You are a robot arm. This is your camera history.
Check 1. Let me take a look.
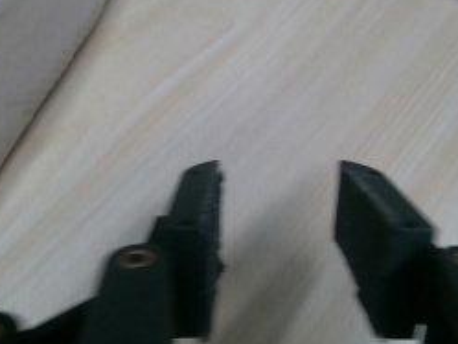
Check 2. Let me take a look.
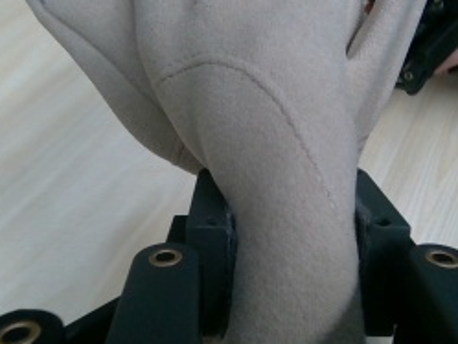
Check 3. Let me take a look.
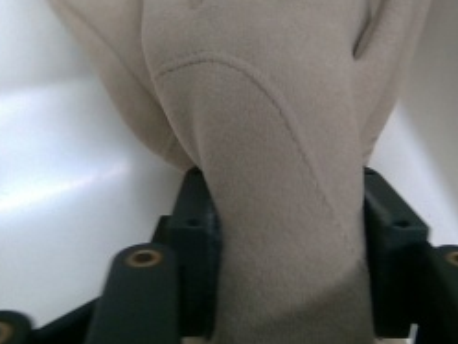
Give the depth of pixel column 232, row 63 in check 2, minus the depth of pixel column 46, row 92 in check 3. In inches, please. -3.5 inches
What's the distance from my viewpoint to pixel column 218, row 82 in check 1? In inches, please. 6.1 inches
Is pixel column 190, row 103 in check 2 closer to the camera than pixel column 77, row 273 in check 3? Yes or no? yes
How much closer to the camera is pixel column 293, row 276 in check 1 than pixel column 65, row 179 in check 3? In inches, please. 1.8 inches
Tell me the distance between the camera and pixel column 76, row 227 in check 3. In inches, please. 6.5 inches
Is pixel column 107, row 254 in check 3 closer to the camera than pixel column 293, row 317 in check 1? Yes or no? no
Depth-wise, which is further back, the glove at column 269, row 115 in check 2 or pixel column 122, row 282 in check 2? pixel column 122, row 282 in check 2
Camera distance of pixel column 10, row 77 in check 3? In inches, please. 6.8 inches
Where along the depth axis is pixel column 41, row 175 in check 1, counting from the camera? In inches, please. 5.4 inches
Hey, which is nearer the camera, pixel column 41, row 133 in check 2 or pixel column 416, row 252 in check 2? pixel column 416, row 252 in check 2
